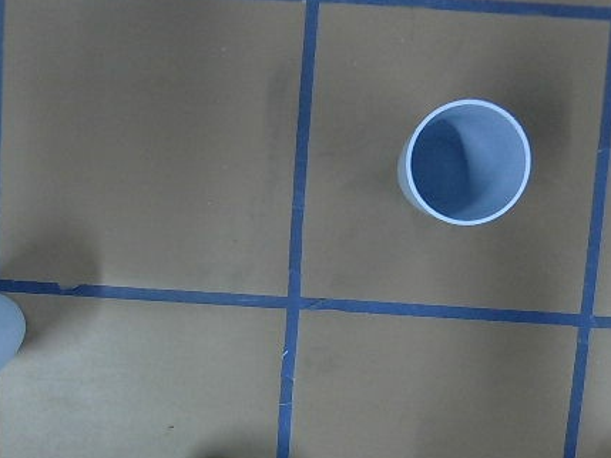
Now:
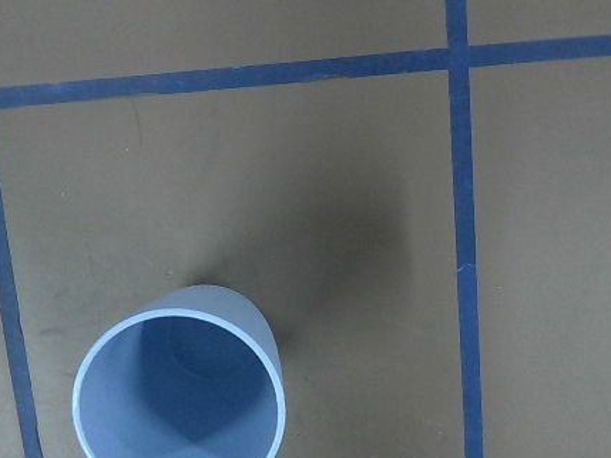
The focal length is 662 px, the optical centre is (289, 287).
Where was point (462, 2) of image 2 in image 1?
out of view
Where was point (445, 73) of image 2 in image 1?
[608, 23]
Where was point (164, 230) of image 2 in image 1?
[415, 97]
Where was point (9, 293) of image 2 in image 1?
[305, 124]
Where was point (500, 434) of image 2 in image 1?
[609, 267]
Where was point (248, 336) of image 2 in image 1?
[513, 125]
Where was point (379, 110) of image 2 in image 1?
[564, 39]
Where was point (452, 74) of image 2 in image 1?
out of view
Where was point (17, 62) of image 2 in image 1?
out of view
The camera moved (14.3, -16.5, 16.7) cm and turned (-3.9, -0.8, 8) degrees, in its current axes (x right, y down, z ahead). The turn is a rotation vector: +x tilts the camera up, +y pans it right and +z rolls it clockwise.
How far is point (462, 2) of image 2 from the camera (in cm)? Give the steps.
In image 1: out of view, so can't triangulate
Depth ≈ 30.7 cm
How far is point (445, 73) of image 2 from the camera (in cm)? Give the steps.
In image 1: (608, 23)
Lens distortion: small
Without the rotation = (608, 23) rotated by (3.9, 0.8, -8) degrees = (585, -77)
Shift in y = -77 - 73 = -150 px
Pixels from centre = -77 - 287 = -364 px
Depth = (focal length * move down - pixels from centre * move ahead) / shift = (662 * (-16.5) - (-364) * 16.7) / (-150) = (-10923 - (-6078.8)) / (-150) = -4844.2 / (-150) = 32.3 cm
